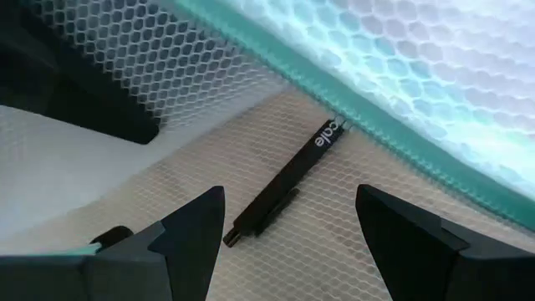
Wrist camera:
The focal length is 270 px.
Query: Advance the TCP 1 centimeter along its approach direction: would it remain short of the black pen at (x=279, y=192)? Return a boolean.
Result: true
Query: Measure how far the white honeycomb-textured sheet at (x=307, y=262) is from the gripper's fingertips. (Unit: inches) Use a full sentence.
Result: The straight-line distance between the gripper tips and the white honeycomb-textured sheet at (x=307, y=262) is 1.3 inches.
